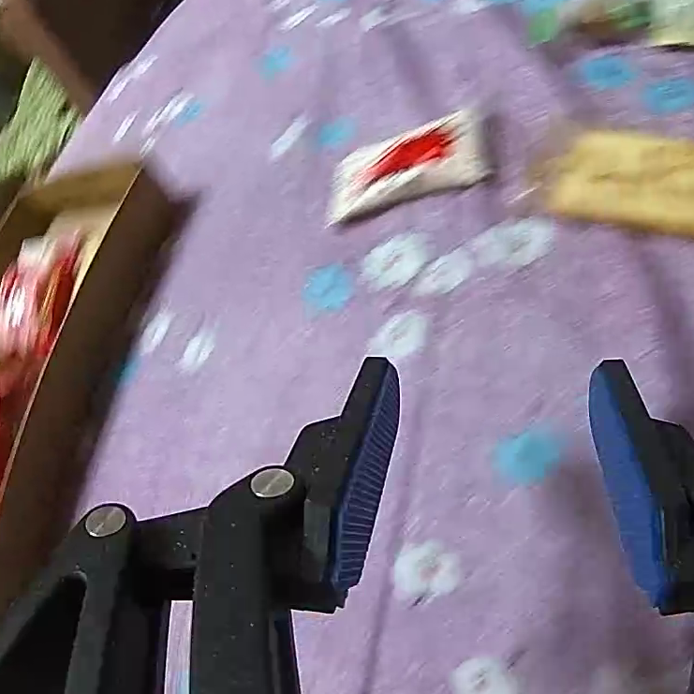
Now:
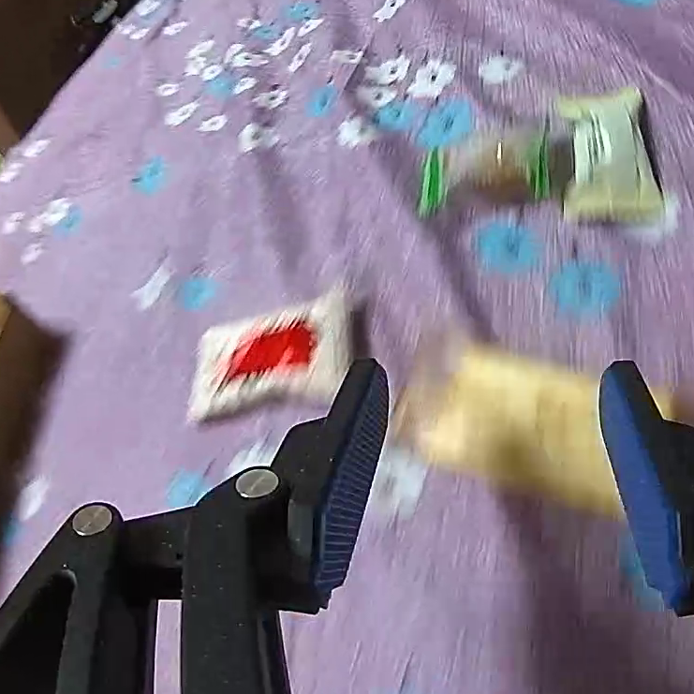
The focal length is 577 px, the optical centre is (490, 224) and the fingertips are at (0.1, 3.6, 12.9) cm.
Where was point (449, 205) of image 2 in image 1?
[558, 43]
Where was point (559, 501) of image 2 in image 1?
[663, 231]
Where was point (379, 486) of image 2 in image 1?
[511, 248]
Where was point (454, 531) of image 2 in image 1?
[580, 269]
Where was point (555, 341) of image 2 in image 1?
[650, 126]
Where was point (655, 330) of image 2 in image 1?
out of view
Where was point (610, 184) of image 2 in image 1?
[686, 23]
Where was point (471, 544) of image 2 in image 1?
[594, 278]
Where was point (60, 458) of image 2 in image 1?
[186, 292]
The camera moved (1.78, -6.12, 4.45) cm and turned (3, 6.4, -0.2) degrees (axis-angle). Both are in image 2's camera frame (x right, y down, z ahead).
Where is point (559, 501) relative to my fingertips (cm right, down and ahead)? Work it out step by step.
Same point in image 1: (663, 231)
Lens distortion: too large to triangulate
Estimated depth ≈ 14.3 cm
Right of the camera ≈ 1.9 cm
Down from the camera ≈ 7.5 cm
Offset = (right, down, depth) - fingertips = (1.9, 7.5, 14.3) - (0.1, 3.6, 12.9) = (1.8, 3.9, 1.4) cm
If I closed now, would that point be between the fingertips? no
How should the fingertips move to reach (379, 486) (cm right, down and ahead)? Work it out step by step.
Same point in image 1: (511, 248)
Lens distortion: too large to triangulate
Estimated depth ≈ 15.9 cm
Right of the camera ≈ -3.4 cm
Down from the camera ≈ 7.9 cm
Offset = (right, down, depth) - fingertips = (-3.4, 7.9, 15.9) - (0.1, 3.6, 12.9) = (-3.5, 4.3, 3.0) cm
If I closed now, would that point be between the fingertips? no
